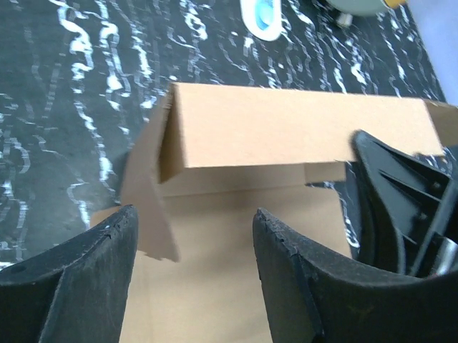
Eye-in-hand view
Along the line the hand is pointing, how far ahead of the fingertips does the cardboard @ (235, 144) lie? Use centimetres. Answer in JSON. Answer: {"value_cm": 7.0}
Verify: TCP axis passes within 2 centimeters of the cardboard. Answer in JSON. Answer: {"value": false}
